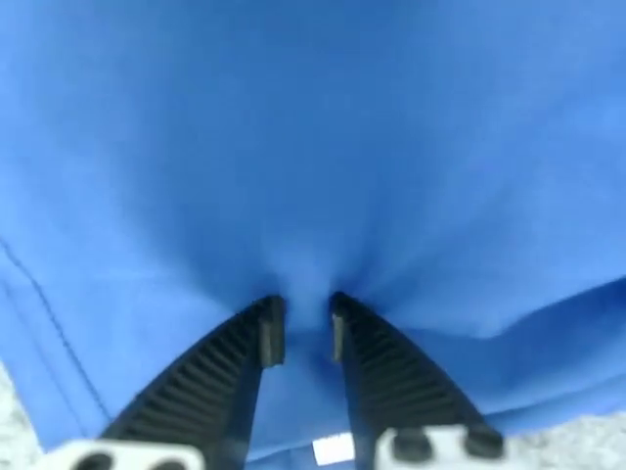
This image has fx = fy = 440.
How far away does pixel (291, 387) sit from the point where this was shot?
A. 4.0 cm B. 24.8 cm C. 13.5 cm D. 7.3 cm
C
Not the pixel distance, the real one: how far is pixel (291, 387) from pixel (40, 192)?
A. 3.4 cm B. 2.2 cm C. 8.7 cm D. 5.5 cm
C
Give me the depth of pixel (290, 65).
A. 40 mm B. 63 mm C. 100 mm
C
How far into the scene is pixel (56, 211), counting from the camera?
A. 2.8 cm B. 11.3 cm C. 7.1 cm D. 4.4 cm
B
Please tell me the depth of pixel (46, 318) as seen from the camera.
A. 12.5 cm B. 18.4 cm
A
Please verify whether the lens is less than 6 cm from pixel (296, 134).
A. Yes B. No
B
